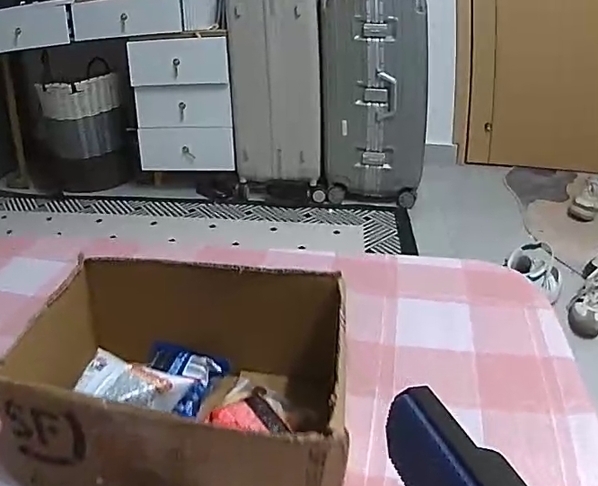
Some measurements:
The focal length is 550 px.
How much is the distance from the point at (197,483) to the box at (165,454), in m? 0.028
Depth of the point at (55,281) from the viewer, in m? 0.608
Which one is closer up, the point at (397,145) or the box at (165,454)? box at (165,454)
Give the depth of the point at (275,213) relative to the camera. [m] 2.077
Which of these two is further from the camera: the point at (196,158), the point at (189,453)? point at (196,158)
Could you check if the point at (197,483) is closer to the camera than 0.1 metres? (Y/N) N
